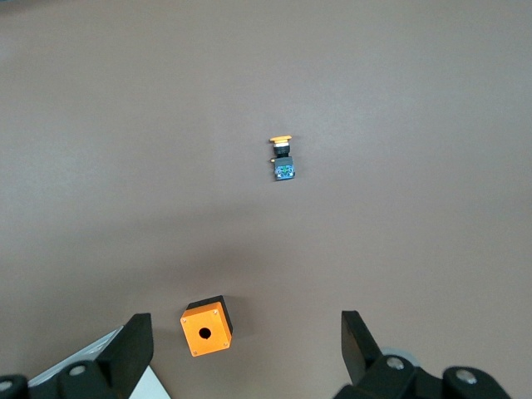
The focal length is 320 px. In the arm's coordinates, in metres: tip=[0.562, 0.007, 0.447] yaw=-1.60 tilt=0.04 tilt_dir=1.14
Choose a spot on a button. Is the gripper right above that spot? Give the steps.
Button: pixel (283, 158)
Spot straight below the gripper: (268, 207)
Offset right in the image ≈ 0.028 m
Offset up in the image ≈ 0.093 m
Image right, in the arm's axes = (cos(yaw), sin(yaw)) = (cos(-1.60), sin(-1.60)) = (-0.029, -1.000)
Image up, in the arm's axes = (-sin(yaw), cos(yaw)) = (1.000, -0.029)
Move = offset right × image right + offset up × image up = 0.028 × (-0.029, -1.000) + 0.093 × (1.000, -0.029) = (0.092, -0.031) m
Goal = tip + move = (0.562, 0.007) + (0.092, -0.031) = (0.654, -0.024) m
Distance to move = √(0.092² + (-0.031)²) = 0.097 m
Lined up (within 0.02 m)? 0.097 ≥ 0.02, so no
